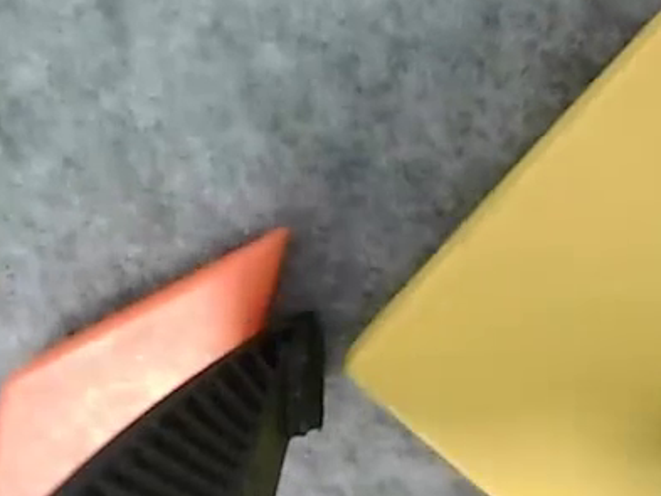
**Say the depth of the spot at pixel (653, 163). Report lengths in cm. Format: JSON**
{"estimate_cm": 10}

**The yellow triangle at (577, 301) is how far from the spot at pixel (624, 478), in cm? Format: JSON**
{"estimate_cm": 3}

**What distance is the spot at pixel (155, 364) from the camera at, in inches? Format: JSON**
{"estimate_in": 5}

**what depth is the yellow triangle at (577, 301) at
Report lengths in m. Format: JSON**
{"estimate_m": 0.11}

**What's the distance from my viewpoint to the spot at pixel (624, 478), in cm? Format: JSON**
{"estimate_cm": 11}

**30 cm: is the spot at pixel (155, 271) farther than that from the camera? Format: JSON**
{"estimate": false}

